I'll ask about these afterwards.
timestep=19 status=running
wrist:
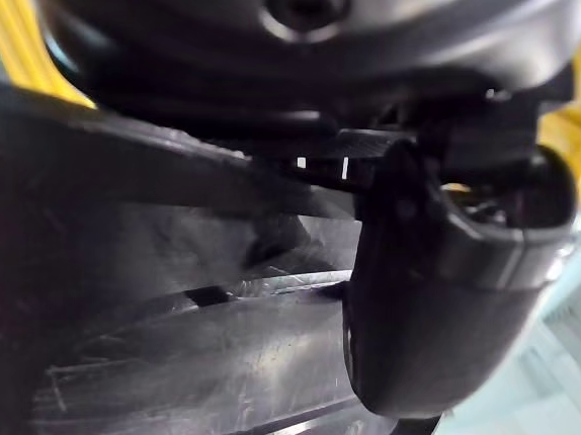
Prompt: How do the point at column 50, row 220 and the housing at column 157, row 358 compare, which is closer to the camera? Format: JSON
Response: {"answer": "point at column 50, row 220"}

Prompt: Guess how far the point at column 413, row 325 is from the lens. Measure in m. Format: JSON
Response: {"answer_m": 0.067}

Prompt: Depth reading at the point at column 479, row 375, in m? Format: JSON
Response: {"answer_m": 0.071}

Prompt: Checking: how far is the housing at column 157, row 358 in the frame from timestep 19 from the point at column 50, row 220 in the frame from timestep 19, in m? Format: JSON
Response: {"answer_m": 0.050}

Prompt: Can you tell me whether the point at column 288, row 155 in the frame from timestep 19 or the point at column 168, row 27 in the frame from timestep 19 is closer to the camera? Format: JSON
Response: {"answer": "point at column 168, row 27 in the frame from timestep 19"}

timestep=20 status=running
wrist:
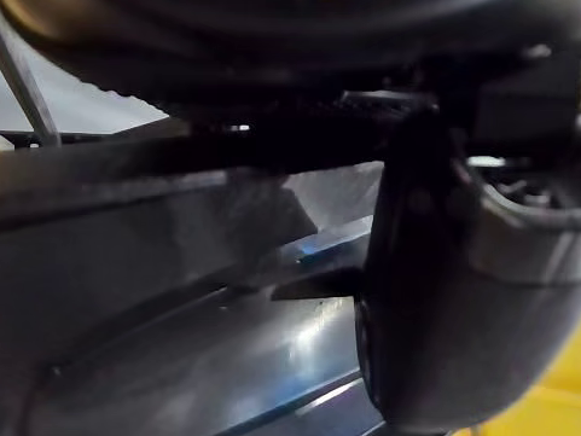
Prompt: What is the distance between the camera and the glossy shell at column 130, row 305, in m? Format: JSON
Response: {"answer_m": 0.076}

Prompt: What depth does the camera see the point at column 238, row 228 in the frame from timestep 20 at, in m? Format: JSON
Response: {"answer_m": 0.077}

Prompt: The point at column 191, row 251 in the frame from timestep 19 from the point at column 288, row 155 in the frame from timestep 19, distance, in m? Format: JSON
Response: {"answer_m": 0.036}

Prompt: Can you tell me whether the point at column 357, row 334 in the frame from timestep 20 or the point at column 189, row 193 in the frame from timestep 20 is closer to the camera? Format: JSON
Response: {"answer": "point at column 189, row 193 in the frame from timestep 20"}

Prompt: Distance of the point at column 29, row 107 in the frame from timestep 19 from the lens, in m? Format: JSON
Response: {"answer_m": 0.054}

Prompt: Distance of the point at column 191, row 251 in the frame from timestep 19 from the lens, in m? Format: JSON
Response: {"answer_m": 0.080}

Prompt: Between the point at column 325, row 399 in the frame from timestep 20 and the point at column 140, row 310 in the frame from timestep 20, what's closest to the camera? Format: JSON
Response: {"answer": "point at column 140, row 310 in the frame from timestep 20"}

